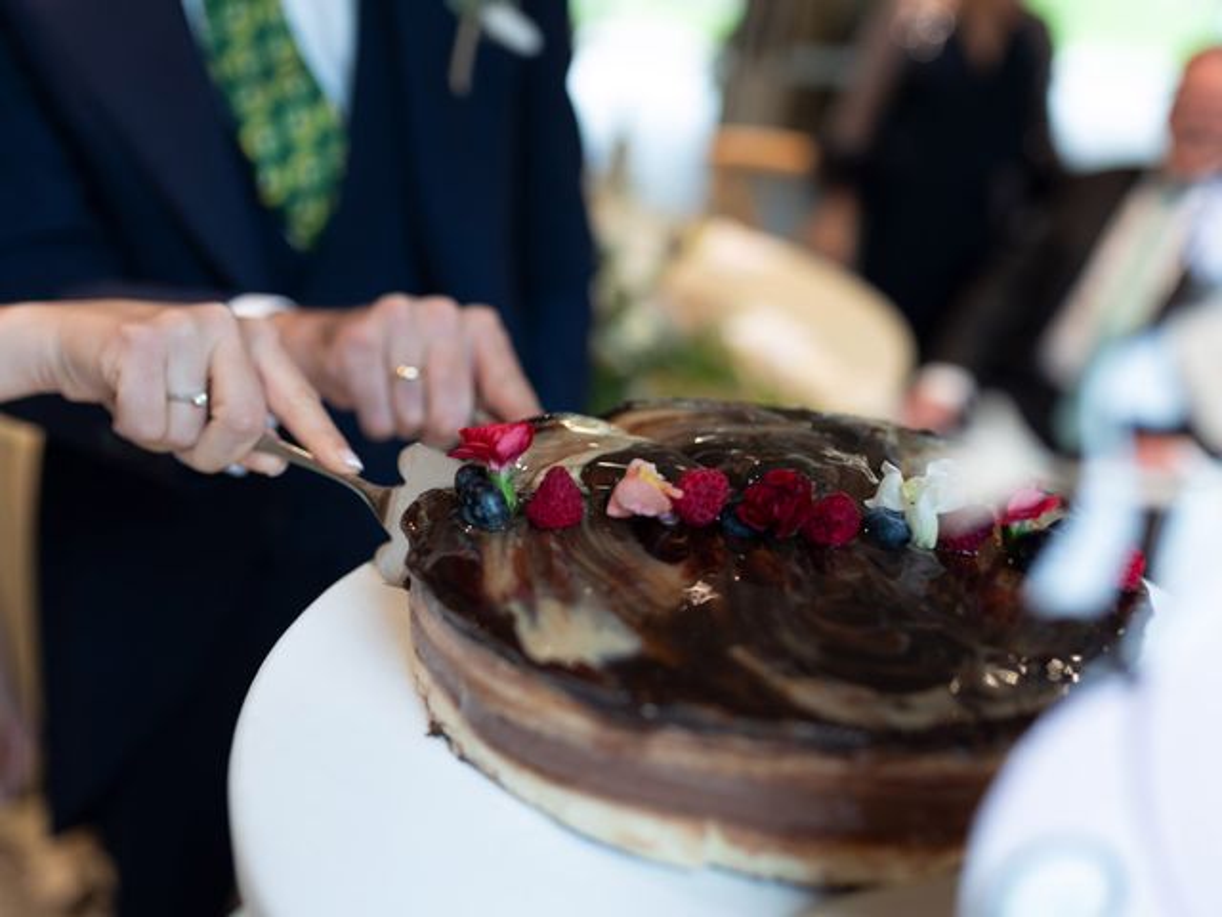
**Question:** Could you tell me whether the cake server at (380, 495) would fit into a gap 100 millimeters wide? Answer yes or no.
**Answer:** Yes.

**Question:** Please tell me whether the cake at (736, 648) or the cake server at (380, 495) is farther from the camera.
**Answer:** the cake server

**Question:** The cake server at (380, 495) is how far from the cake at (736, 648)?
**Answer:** Estimated: 174 millimeters.

